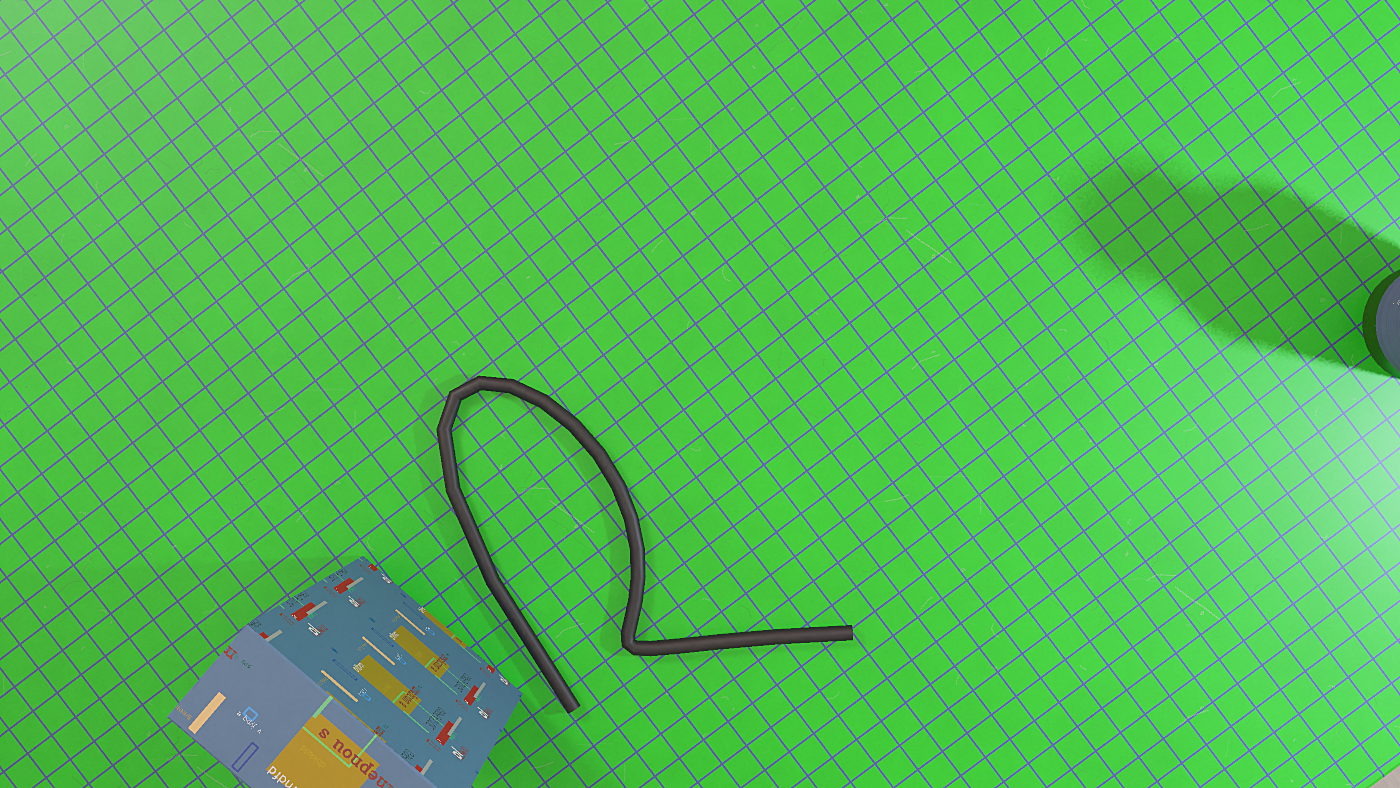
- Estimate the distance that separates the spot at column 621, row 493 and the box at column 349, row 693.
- 18.5 cm
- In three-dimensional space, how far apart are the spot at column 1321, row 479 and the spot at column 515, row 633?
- 34.4 cm
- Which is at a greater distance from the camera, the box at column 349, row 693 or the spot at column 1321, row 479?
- The spot at column 1321, row 479
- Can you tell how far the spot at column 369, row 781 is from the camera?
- 54.5 cm
